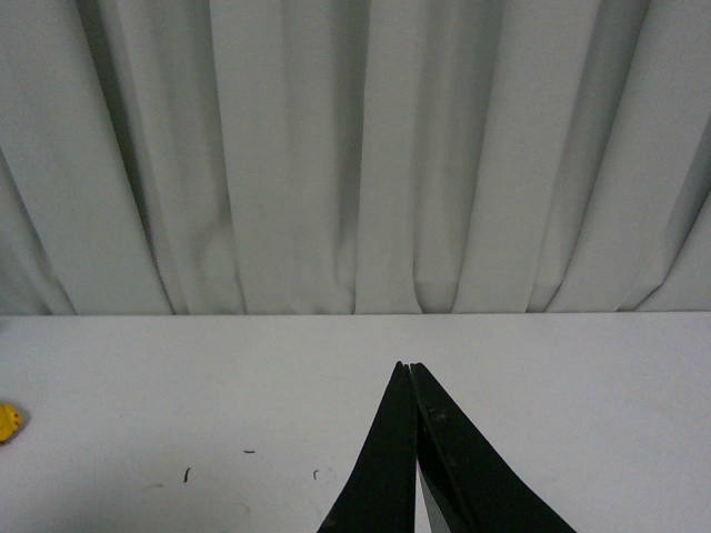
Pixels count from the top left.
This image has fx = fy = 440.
* **the spot at <482, 280> distance from lens:** 22.1 inches
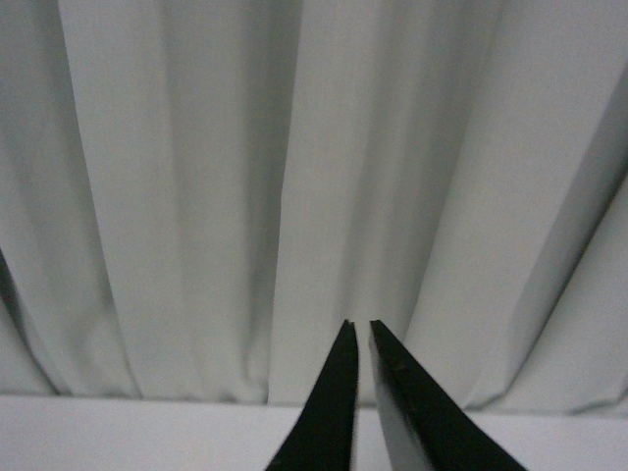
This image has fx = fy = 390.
* **the spot at <190, 138> distance from lens:** 10.4 inches
